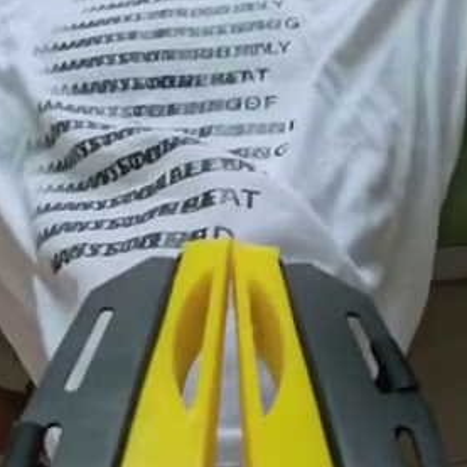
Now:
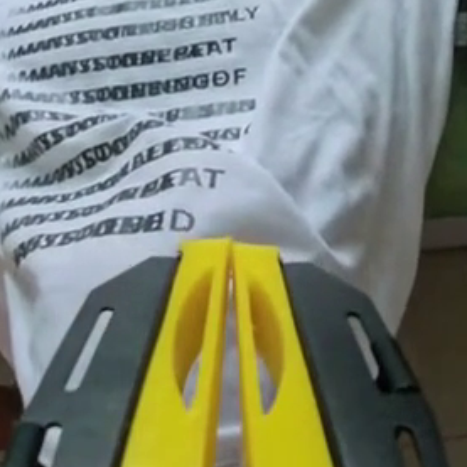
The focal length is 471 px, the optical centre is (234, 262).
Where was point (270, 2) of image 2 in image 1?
[301, 38]
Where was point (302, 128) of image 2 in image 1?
[331, 154]
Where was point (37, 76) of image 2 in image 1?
[79, 91]
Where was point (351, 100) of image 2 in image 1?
[376, 130]
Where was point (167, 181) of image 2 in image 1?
[208, 199]
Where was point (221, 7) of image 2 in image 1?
[256, 39]
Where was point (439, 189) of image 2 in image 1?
[451, 219]
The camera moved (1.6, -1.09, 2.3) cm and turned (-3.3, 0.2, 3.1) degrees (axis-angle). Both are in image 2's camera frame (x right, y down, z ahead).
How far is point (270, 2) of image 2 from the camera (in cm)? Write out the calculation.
Same point in image 1: (301, 38)
Lens distortion: too large to triangulate
Depth: about 32.7 cm
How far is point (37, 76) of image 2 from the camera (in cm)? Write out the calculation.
Same point in image 1: (79, 91)
Lens distortion: too large to triangulate
Depth: about 34.9 cm
